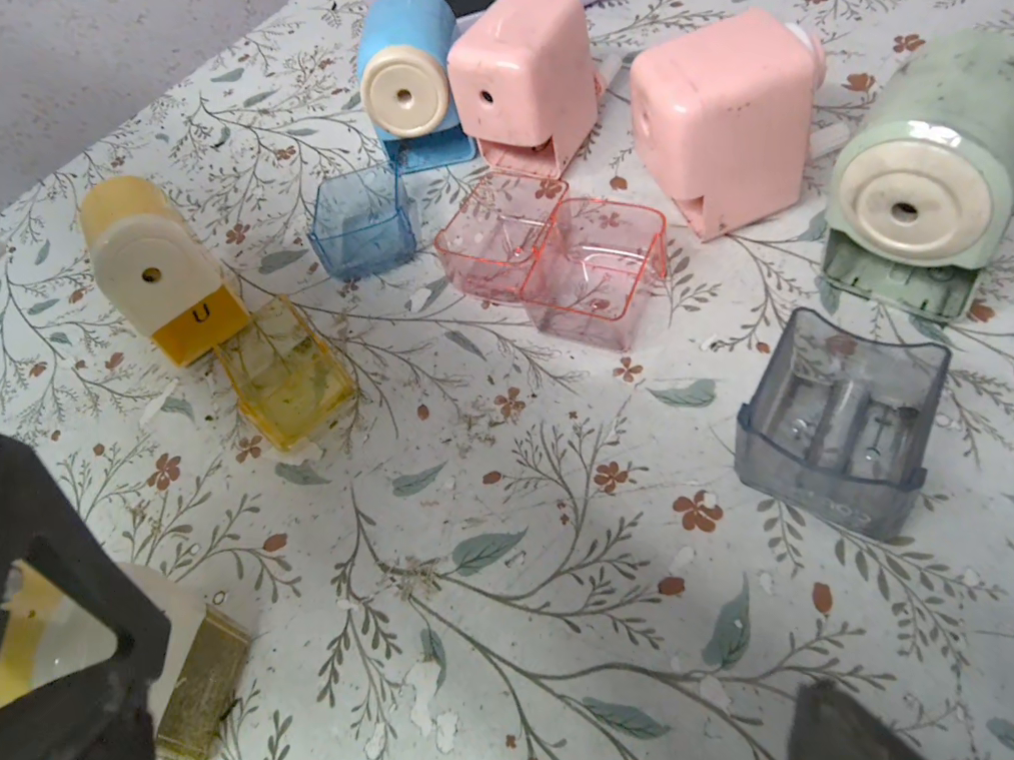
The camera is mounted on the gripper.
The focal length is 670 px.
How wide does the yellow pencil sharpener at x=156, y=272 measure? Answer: 4.8 centimeters.
